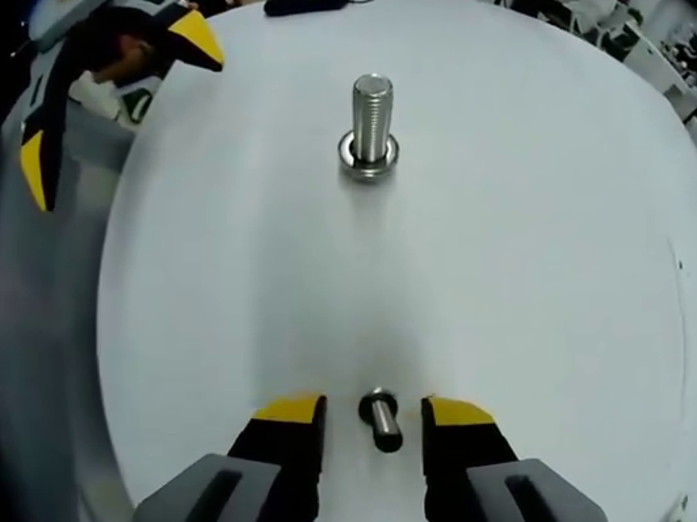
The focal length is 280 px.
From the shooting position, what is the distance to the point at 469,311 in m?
0.146

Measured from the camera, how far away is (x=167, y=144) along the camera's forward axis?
194 millimetres

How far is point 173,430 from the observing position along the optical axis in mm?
131

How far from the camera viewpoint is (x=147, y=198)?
7.06 inches

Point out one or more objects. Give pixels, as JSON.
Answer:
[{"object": "small upright bolt", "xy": [381, 419]}]

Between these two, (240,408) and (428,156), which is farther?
(428,156)

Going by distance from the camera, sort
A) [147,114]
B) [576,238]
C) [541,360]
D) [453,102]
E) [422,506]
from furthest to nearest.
1. [147,114]
2. [453,102]
3. [576,238]
4. [541,360]
5. [422,506]

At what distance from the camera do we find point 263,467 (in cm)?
5.8

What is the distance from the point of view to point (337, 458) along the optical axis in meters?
0.126

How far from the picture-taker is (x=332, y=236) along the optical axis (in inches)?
6.34

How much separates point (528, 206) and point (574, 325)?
0.293ft

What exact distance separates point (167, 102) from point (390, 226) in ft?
0.884

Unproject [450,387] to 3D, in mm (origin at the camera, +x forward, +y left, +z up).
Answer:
(134, -56, -69)

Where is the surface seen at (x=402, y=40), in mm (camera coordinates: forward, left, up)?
(220, -52, 233)

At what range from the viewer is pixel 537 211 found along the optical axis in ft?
0.530

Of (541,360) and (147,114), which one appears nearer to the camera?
(541,360)

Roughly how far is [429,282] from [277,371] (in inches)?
3.88

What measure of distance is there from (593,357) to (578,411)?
40 mm
